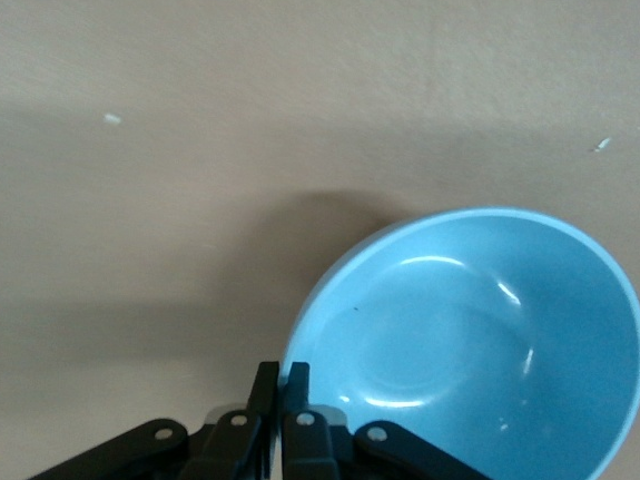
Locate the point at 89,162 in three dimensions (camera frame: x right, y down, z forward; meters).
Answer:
(-0.095, -0.032, 0.175)

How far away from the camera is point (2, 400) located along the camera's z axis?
0.20 metres

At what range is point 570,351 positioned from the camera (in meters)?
0.18

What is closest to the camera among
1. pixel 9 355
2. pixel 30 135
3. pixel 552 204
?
pixel 30 135

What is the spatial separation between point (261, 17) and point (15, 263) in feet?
0.48

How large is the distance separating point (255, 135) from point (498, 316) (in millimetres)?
133

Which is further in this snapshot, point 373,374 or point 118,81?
point 373,374

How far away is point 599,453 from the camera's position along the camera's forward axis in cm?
16.7

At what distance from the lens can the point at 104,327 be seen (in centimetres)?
19.6

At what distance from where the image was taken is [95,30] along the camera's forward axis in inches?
6.40

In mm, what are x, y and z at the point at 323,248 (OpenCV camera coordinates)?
(1, 4, 204)

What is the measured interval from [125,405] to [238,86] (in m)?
0.16

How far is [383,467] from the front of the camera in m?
0.10

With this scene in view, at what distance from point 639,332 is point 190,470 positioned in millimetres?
172

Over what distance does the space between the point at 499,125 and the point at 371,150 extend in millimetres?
61

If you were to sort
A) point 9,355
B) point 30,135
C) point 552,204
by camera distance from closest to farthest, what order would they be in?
1. point 30,135
2. point 9,355
3. point 552,204

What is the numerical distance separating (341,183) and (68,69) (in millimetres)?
119

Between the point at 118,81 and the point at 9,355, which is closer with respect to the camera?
the point at 118,81

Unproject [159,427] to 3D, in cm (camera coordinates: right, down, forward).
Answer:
(-4.2, 4.9, 11.0)

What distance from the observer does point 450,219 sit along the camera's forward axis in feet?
0.50

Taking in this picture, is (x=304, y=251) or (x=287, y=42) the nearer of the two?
(x=287, y=42)

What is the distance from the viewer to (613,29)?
0.20 metres

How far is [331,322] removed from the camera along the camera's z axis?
0.587 ft
